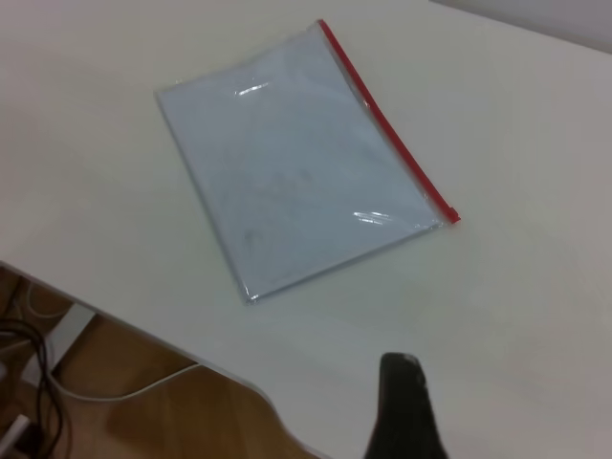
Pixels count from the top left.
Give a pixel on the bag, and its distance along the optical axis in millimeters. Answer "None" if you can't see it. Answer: [295, 163], 636 mm
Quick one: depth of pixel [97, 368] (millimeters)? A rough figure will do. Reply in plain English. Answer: It's roughly 1305 mm from the lens.
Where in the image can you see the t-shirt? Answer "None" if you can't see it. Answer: None
